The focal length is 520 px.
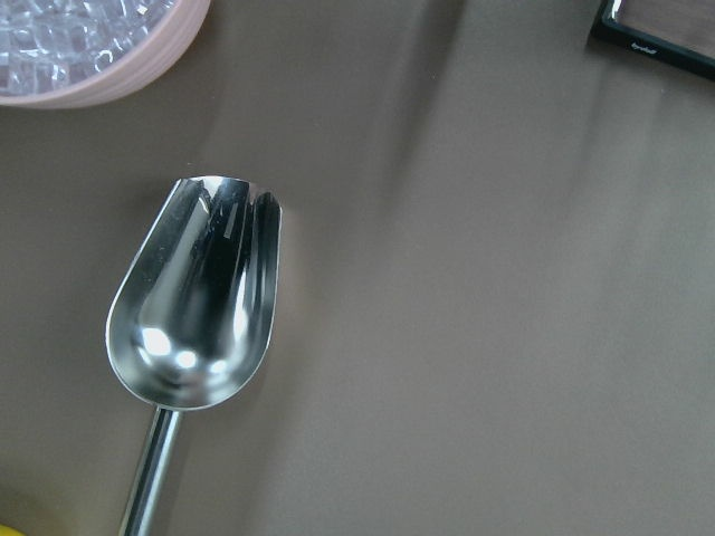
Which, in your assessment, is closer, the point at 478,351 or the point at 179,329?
the point at 179,329

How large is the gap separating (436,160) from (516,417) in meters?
0.18

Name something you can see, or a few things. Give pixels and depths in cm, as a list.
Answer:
- steel scoop (202, 303): 32.0 cm

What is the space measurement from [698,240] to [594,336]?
0.297ft

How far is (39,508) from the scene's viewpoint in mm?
350

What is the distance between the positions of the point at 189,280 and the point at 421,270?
0.15 m

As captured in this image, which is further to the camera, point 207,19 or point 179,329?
point 207,19

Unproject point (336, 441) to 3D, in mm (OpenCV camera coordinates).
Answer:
(-15, 117, 343)

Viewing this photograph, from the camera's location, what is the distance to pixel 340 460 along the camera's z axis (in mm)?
344

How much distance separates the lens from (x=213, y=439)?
34.6 centimetres

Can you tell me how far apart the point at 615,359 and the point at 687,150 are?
14.2 cm

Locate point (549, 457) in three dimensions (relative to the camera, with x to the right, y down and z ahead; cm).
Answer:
(12.5, 12.5, 33.8)

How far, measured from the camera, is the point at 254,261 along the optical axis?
32.5cm

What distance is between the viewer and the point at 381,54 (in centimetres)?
33.7

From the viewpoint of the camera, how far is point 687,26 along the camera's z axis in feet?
1.05

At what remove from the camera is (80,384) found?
34.8cm

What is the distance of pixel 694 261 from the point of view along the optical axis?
333mm
